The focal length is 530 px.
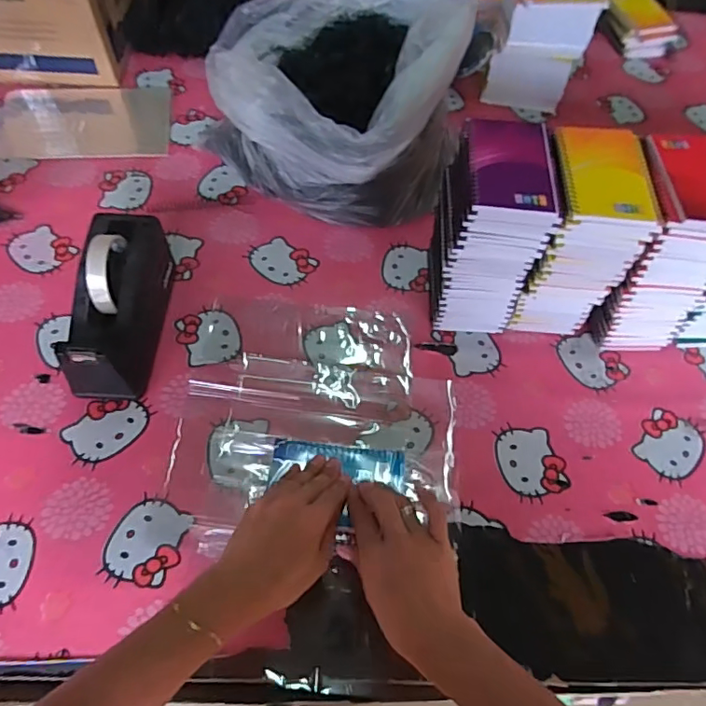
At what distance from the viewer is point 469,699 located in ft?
1.231

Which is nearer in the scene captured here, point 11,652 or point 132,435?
point 11,652

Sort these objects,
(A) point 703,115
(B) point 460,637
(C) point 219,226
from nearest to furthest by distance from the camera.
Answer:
1. (B) point 460,637
2. (C) point 219,226
3. (A) point 703,115

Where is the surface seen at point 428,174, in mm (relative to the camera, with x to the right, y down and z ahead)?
(110, -259, 783)

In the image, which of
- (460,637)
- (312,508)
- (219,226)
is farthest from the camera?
(219,226)

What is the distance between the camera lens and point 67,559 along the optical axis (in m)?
0.519

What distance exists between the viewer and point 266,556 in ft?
1.368

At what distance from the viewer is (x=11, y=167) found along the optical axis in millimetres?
812

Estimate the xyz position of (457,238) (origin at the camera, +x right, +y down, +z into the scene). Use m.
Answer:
(0.106, -0.116, 0.543)

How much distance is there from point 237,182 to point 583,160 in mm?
496

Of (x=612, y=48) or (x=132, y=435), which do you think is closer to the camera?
(x=132, y=435)

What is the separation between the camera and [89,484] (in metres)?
0.559

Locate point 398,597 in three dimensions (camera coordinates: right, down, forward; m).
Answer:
(0.036, 0.194, 0.419)

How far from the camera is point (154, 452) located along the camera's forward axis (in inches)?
22.77

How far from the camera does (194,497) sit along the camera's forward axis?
55.5 centimetres

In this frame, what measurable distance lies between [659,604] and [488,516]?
187 millimetres

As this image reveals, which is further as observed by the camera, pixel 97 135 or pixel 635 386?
pixel 97 135

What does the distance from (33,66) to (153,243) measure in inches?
21.36

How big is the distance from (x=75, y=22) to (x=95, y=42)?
0.035 meters

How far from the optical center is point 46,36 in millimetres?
867

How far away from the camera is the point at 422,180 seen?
77.3cm

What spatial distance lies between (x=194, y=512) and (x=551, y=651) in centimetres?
37.5

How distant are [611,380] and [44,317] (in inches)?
27.93
